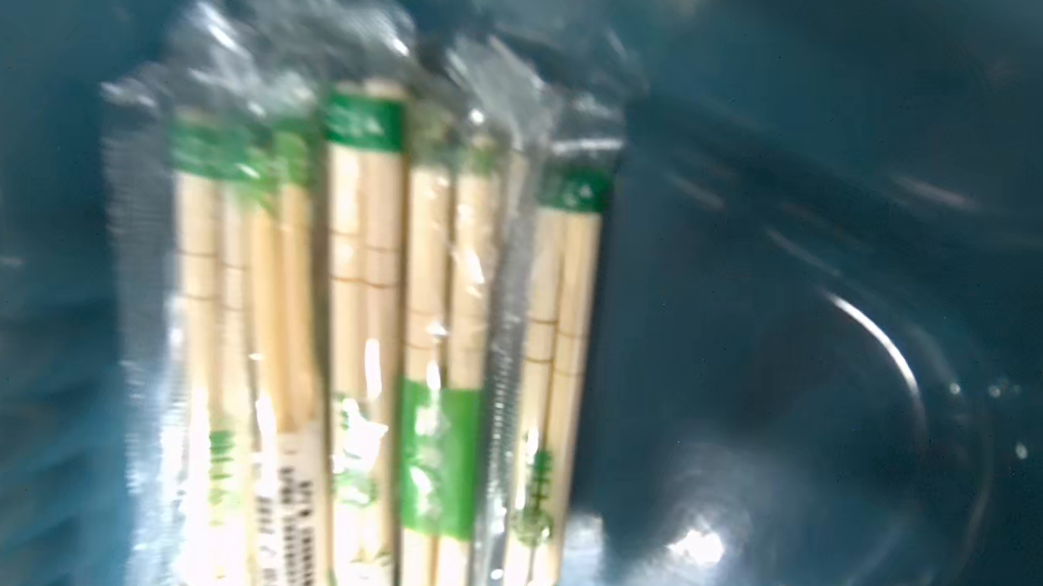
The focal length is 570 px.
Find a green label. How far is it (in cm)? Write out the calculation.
Position in the image: (441, 414)
Endpoints: (432, 534), (442, 389)
Apparent size = √((442 − 432)² + (534 − 389)²) = 145 px
True size ≈ 2.5 cm
Distance = focal length × true size / apparent size = 570 × 2.5 / 145 = 9.8 cm
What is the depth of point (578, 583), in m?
0.105
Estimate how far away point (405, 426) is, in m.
0.091
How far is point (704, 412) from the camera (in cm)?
9.1
